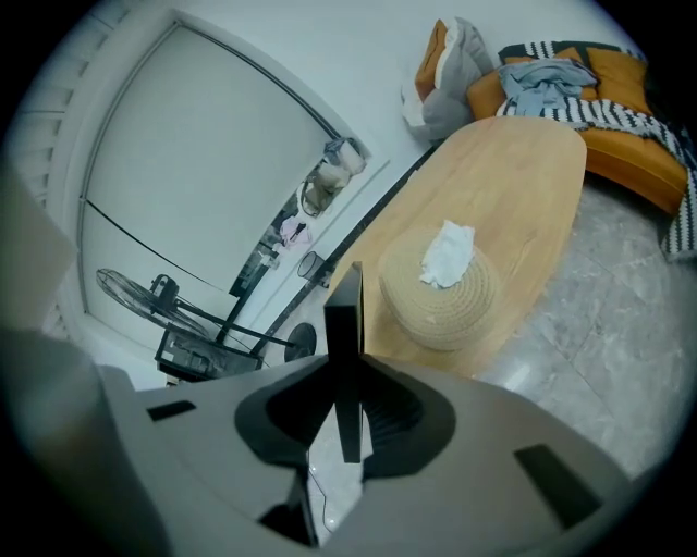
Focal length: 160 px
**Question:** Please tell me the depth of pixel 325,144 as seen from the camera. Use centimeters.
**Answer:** 110.3

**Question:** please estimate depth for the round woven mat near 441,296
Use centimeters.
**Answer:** 20.8

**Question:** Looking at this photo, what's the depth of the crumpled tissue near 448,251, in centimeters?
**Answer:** 21.0

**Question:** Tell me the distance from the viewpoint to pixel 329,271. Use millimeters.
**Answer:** 1406

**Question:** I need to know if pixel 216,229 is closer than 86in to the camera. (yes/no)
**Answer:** yes

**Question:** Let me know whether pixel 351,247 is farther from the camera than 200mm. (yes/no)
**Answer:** yes

